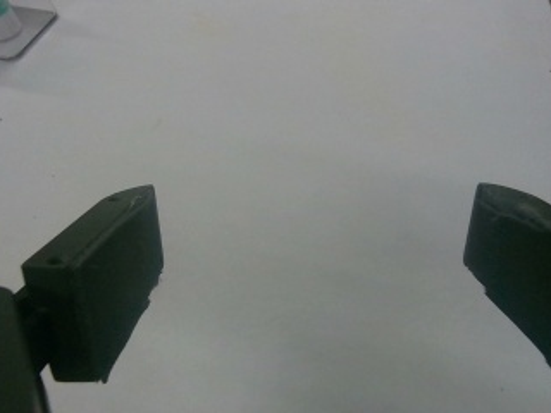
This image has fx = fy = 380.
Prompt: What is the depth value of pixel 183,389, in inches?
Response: ~5.8 in

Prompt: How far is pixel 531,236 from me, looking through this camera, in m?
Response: ~0.074 m

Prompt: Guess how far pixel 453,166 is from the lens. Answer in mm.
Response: ~204 mm

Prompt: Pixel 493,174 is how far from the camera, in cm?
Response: ~20.1 cm

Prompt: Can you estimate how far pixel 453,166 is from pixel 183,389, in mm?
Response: ~174 mm

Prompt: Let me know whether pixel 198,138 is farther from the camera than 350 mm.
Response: no

